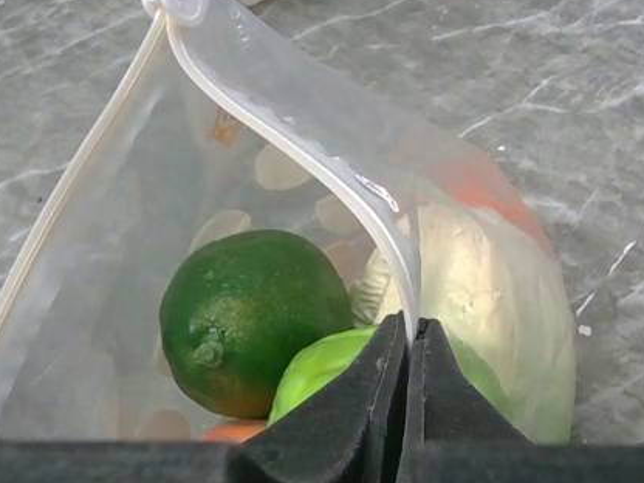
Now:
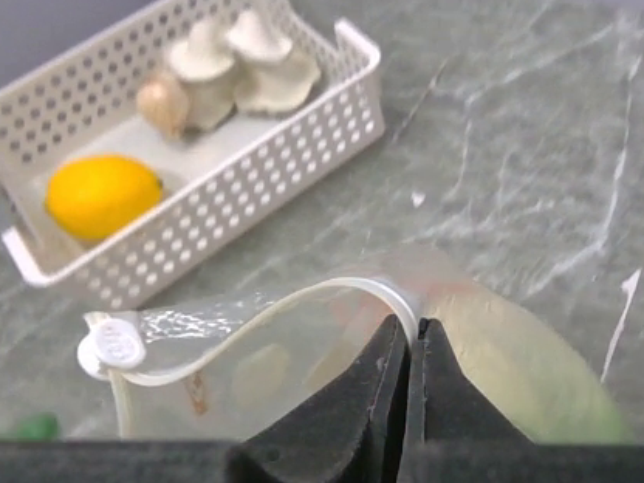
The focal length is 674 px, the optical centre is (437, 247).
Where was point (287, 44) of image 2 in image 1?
out of view
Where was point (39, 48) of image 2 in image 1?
out of view
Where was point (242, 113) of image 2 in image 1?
out of view
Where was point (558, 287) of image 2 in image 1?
[635, 107]
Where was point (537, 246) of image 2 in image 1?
[625, 61]
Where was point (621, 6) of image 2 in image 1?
out of view
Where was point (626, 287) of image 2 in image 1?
out of view
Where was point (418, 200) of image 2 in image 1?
out of view
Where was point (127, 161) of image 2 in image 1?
out of view
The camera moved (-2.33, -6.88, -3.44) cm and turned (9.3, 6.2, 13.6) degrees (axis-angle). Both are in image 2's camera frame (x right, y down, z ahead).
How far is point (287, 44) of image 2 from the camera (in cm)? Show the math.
Match in image 1: out of view, so can't triangulate
Estimated depth ≈ 58.1 cm
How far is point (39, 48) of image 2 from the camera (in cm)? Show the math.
Match in image 1: out of view, so can't triangulate
Estimated depth ≈ 62.3 cm
